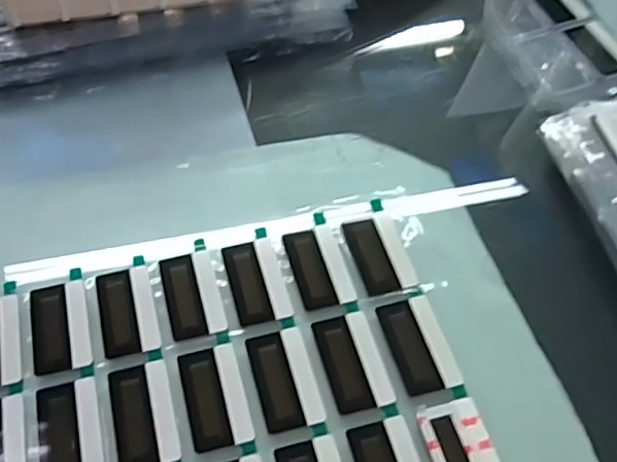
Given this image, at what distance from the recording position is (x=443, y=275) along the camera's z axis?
382 mm

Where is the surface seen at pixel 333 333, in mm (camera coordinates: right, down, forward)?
(12, 60, 355)

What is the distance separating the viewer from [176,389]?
0.33 m

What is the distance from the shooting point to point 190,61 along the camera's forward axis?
0.44 m

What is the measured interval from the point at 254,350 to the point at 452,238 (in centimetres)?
15.2

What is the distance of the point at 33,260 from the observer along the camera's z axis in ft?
1.17

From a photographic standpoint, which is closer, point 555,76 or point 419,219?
point 419,219

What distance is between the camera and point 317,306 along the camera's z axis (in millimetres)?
363

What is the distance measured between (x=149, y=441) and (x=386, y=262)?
0.584 ft

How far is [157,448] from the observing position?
1.033 ft

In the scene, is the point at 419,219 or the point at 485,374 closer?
the point at 485,374

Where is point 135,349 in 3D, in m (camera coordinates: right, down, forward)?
(-0.104, 0.070, 0.336)

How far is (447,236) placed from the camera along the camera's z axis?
39.9cm

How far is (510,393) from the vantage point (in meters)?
0.36

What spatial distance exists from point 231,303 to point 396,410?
0.11 metres

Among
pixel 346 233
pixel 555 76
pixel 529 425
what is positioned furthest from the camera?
pixel 555 76

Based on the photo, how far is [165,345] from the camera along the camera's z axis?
34.0 centimetres

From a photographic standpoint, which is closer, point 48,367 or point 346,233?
point 48,367

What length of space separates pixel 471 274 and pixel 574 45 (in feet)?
0.75

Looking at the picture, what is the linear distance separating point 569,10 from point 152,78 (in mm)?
353

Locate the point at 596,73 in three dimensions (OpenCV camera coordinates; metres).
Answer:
(0.218, -0.124, 0.472)

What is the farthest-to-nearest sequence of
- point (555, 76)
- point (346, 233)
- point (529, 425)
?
1. point (555, 76)
2. point (346, 233)
3. point (529, 425)

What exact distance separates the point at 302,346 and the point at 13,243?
0.652 ft
